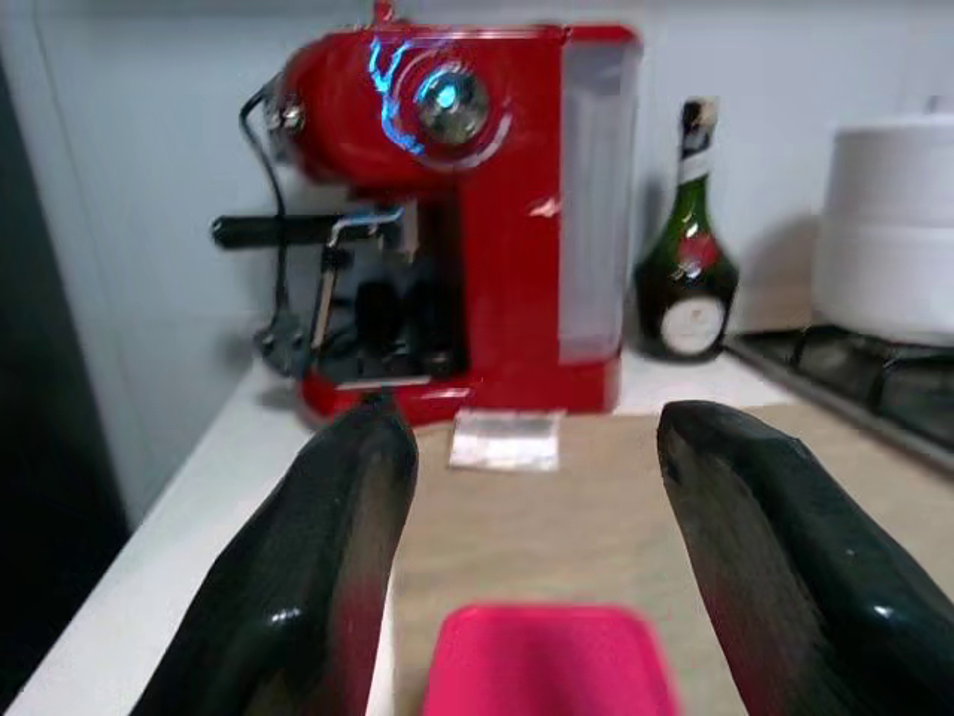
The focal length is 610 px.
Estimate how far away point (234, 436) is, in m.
0.463
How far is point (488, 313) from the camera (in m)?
0.431
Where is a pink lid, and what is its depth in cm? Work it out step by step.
Position in the image: (543, 657)
Edge pixels: (433, 659), (665, 659)
Span in the image = 665 − 433 = 232 px
True span ≈ 6.3 cm
Distance = focal length × true span ÷ span in the image = 610 × 6.3 ÷ 232 = 16.6 cm
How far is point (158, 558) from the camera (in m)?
0.324
